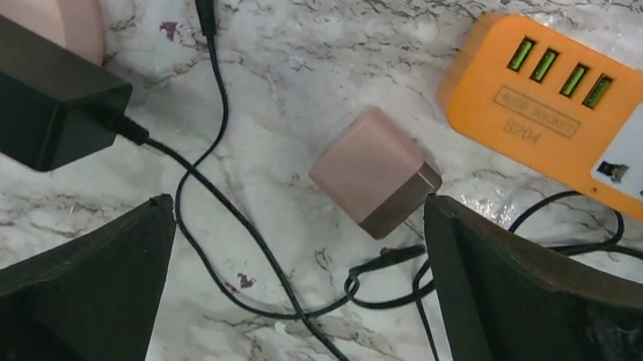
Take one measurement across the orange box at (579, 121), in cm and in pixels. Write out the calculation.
True size: about 4.8 cm
Edges: (552, 177), (610, 58)
Size in the image = sqrt((610 - 552)^2 + (177 - 58)^2) = 132 px
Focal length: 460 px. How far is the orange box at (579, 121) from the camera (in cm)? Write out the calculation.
Distance = focal length * true size / size in the image = 460 * 4.8 / 132 = 16.7 cm
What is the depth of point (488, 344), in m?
0.099
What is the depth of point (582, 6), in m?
0.187
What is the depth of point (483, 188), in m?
0.214
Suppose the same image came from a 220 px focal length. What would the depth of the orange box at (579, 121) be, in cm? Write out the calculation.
Distance = focal length * true size / size in the image = 220 * 4.8 / 132 = 8.0 cm
